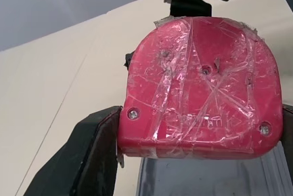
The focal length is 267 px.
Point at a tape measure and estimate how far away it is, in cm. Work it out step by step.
Pixel: (199, 94)
Endpoints: (126, 86), (280, 88)
Span in the image = √((280 - 126)² + (88 - 86)²) = 154 px
Physical span ≈ 5.6 cm
Depth = focal length · physical span / span in the image = 267 · 5.6 / 154 = 9.7 cm
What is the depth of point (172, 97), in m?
0.095
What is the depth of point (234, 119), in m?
0.091
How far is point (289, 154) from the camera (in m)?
0.092
